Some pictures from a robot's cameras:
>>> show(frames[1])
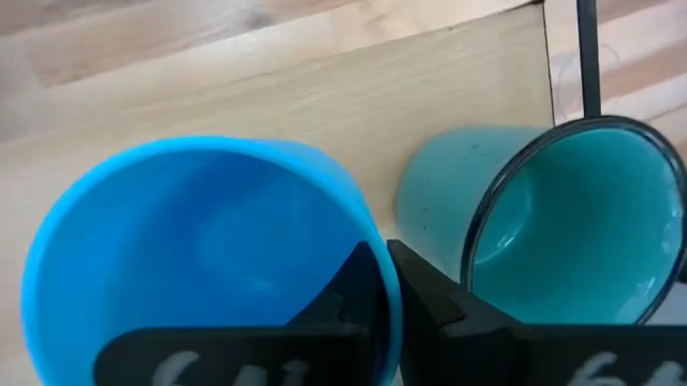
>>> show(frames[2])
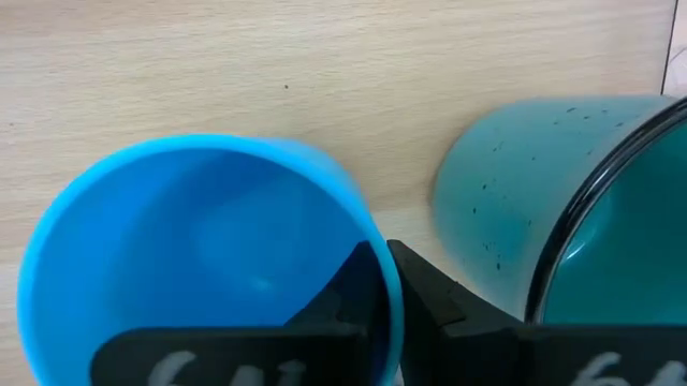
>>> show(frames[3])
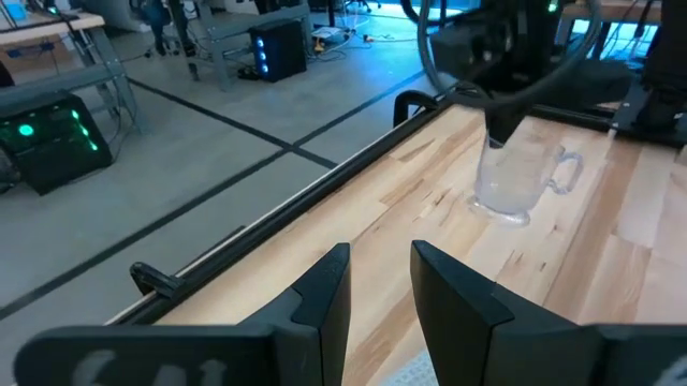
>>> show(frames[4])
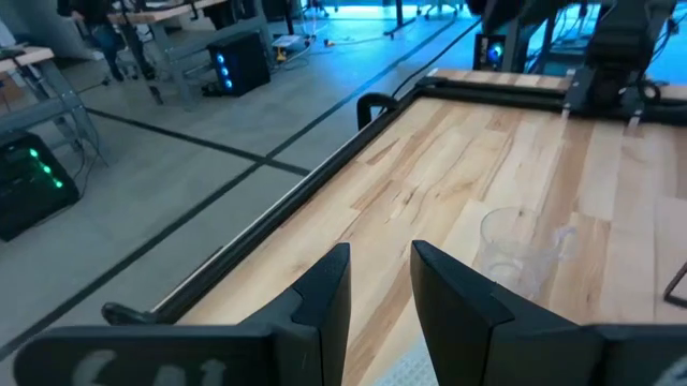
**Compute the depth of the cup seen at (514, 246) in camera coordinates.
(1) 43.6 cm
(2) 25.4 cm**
(1) 43.6 cm

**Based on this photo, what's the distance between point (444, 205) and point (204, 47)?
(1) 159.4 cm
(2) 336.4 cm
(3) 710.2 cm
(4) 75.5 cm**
(2) 336.4 cm

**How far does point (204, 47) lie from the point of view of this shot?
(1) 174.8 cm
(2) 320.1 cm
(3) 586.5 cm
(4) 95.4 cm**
(2) 320.1 cm

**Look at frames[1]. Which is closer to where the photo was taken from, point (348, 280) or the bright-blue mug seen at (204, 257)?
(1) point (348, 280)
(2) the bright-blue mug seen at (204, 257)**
(1) point (348, 280)

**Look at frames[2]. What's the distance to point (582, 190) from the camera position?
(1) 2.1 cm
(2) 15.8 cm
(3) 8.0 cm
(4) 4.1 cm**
(3) 8.0 cm

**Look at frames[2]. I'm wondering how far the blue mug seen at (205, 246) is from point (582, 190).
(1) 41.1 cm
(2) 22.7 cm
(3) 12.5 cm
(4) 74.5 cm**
(3) 12.5 cm

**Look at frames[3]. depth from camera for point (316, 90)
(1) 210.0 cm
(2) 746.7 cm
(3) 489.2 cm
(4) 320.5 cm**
(4) 320.5 cm

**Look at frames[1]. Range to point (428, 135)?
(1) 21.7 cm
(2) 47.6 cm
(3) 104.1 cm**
(1) 21.7 cm

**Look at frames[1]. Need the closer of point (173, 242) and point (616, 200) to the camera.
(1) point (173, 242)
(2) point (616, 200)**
(1) point (173, 242)

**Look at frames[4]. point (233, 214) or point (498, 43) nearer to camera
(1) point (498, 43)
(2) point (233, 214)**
(2) point (233, 214)

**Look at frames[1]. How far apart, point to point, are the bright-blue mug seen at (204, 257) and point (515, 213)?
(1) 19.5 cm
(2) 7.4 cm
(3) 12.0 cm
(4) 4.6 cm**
(1) 19.5 cm

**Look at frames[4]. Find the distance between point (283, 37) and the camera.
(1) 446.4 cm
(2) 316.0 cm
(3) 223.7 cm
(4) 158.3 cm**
(1) 446.4 cm

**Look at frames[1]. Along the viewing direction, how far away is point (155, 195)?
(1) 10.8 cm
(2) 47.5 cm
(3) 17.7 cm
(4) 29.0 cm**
(1) 10.8 cm

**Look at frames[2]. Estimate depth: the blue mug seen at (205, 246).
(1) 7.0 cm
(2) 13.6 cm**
(2) 13.6 cm

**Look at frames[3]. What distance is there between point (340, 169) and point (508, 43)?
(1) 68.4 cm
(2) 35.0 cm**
(2) 35.0 cm

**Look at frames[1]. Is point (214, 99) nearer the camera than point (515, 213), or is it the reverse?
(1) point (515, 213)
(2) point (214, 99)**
(2) point (214, 99)

